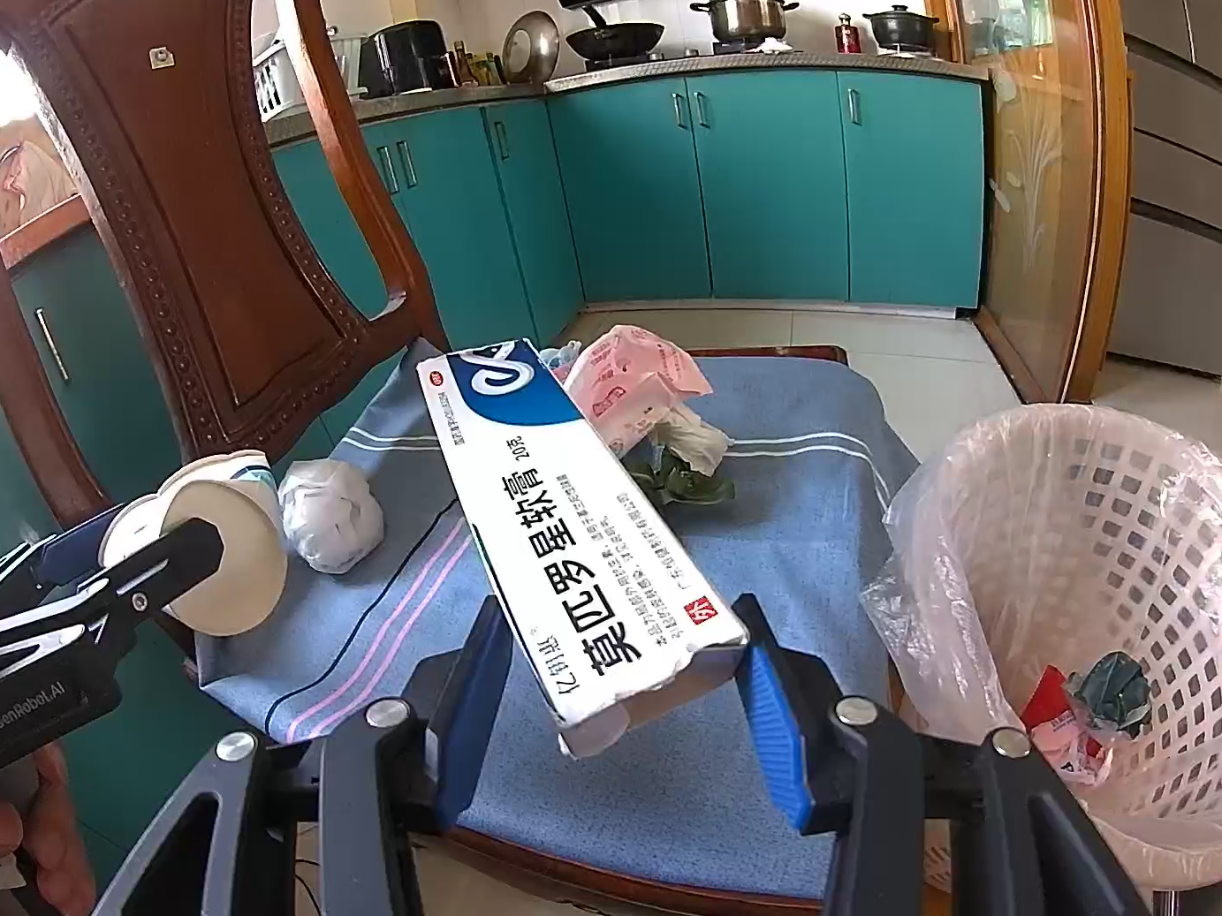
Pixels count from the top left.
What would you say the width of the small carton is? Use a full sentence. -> A gripper closing on the small carton needs an opening of about 1.5 in.
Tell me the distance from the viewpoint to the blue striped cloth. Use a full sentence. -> The blue striped cloth appears at a camera distance of 7.0 in.
